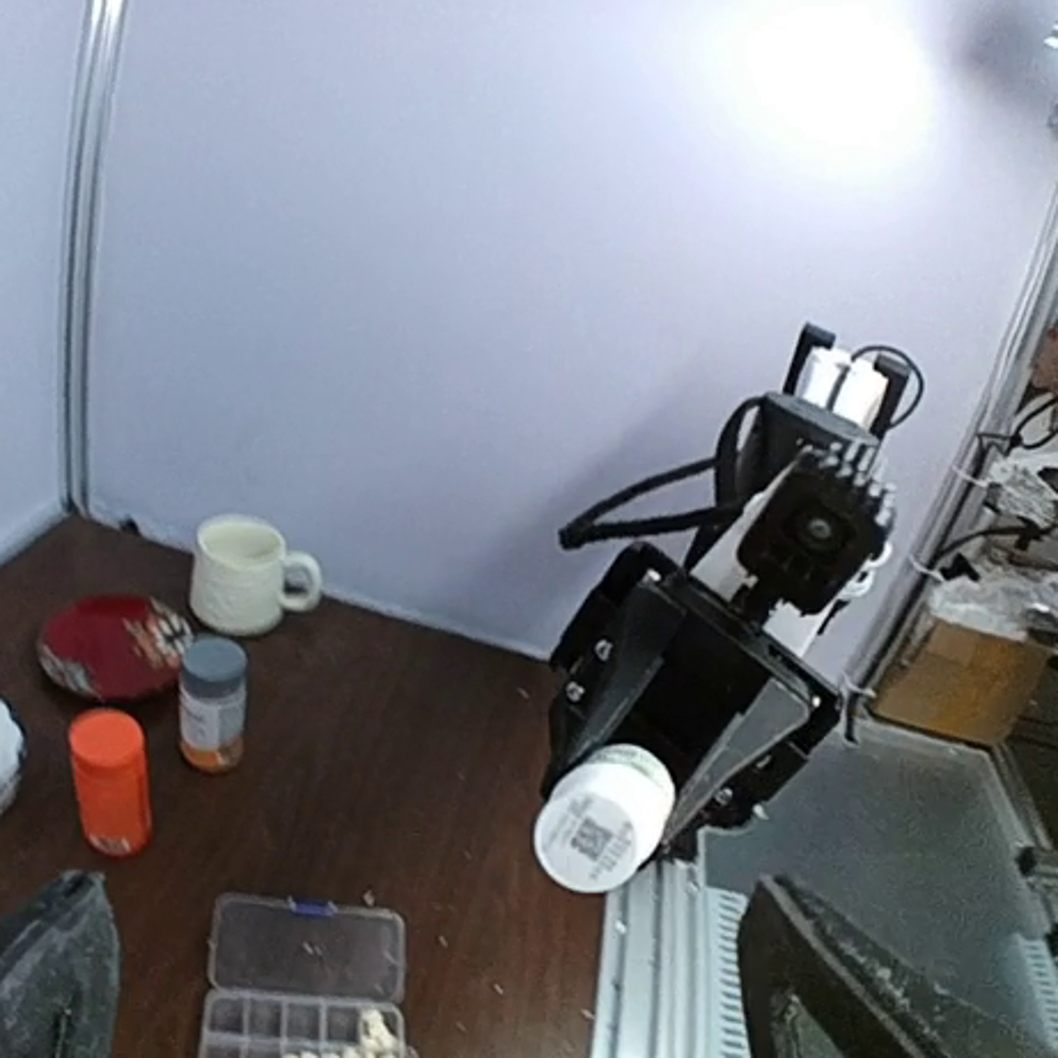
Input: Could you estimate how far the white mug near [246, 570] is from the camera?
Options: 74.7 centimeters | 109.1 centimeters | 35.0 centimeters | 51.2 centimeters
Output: 74.7 centimeters
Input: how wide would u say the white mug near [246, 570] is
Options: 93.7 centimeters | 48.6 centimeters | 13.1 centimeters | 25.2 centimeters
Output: 13.1 centimeters
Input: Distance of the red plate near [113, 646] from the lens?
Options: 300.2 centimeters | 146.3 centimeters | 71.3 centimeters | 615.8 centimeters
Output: 71.3 centimeters
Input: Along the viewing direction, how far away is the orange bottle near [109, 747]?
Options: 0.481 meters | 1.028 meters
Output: 0.481 meters
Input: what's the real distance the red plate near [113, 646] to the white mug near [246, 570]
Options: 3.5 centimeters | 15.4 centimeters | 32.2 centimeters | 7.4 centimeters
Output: 15.4 centimeters
